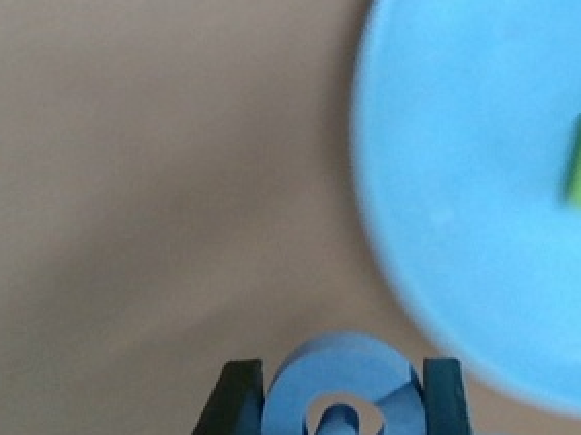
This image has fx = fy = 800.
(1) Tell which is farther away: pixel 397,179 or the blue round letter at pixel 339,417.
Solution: pixel 397,179
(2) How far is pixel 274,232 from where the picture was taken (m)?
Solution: 0.24 meters
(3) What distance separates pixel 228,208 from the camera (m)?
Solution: 0.23 meters
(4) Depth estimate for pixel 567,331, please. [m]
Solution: 0.25 meters
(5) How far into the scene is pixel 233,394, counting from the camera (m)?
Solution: 0.15 meters
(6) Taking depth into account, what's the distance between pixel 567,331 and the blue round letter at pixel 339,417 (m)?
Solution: 0.12 meters
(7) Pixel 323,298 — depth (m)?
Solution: 0.25 meters
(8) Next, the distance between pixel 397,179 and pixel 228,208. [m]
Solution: 0.05 meters
